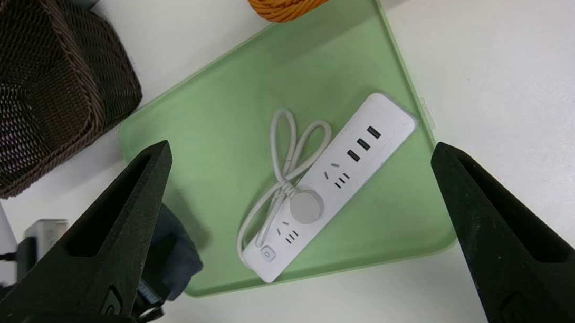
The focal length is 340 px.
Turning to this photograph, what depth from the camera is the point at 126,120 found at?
1.518 ft

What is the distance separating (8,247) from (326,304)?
2.232 ft

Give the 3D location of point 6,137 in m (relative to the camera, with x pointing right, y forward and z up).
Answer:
(-0.442, 0.513, 0.038)

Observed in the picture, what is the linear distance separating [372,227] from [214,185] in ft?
0.655

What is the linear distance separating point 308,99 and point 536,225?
292 mm

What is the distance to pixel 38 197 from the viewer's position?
24.17 inches

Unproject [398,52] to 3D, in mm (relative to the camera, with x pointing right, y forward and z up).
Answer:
(99, 314, 98)

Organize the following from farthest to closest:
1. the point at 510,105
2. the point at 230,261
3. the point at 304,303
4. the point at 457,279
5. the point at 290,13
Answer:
the point at 230,261, the point at 304,303, the point at 457,279, the point at 510,105, the point at 290,13

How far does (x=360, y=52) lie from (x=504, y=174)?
0.548ft

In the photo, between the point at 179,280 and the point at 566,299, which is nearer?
the point at 566,299

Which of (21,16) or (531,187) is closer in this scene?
(531,187)

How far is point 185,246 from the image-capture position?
353 mm

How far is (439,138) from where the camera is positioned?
12.51 inches

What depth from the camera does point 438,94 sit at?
0.313 m

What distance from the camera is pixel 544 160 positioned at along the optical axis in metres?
0.287

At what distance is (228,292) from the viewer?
0.440m

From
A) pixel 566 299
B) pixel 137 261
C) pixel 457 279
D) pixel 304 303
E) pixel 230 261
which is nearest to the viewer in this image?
pixel 566 299

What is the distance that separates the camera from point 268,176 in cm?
39.6

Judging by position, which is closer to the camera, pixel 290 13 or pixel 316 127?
pixel 290 13

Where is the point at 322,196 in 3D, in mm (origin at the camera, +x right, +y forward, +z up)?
(34, 336, -35)

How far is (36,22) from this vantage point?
0.421 metres

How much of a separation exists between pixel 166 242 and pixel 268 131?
0.161m

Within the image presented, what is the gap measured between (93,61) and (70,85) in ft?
0.503
